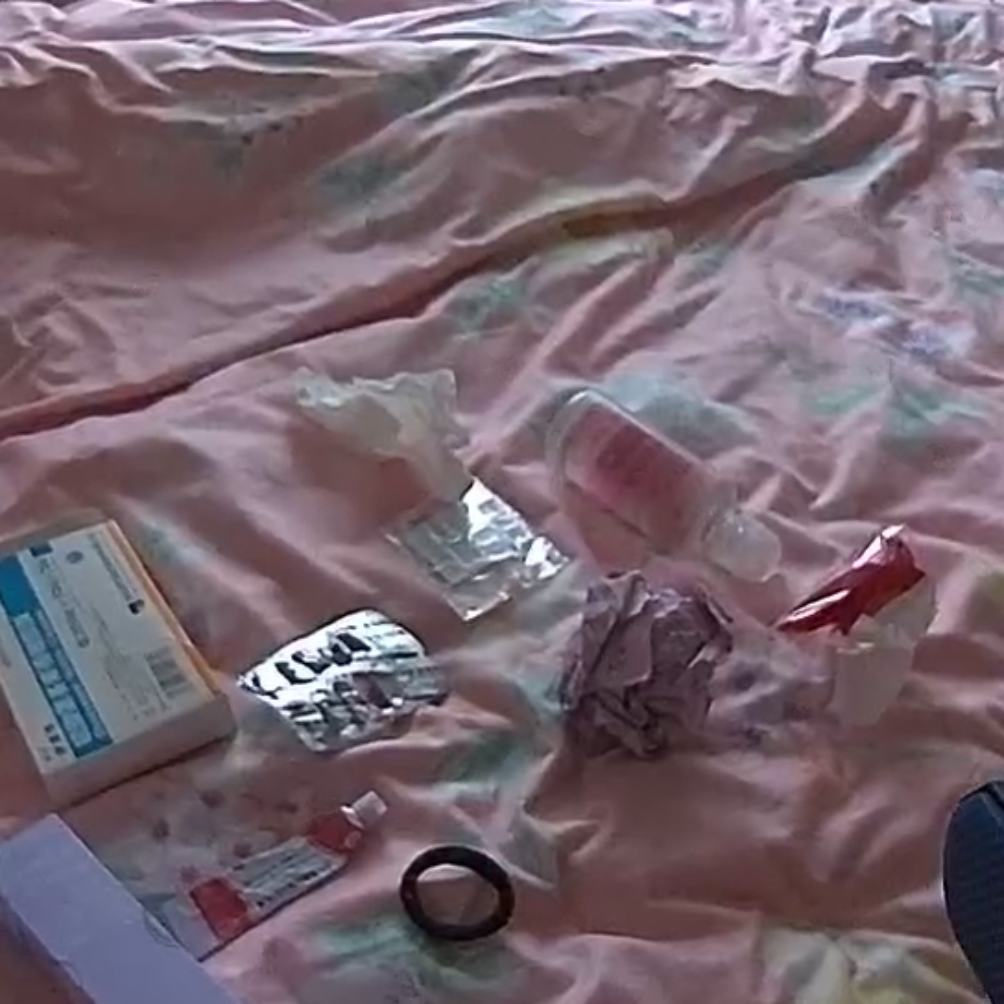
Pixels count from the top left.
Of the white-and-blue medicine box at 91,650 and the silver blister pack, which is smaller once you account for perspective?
The silver blister pack.
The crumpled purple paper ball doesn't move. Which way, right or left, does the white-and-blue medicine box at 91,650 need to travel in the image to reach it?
Right.
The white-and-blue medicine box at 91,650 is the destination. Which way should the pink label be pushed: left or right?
Left.
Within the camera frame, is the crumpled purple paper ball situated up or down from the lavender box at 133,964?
Up.
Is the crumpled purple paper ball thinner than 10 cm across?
Yep.
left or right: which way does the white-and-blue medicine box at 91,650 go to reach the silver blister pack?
Right.
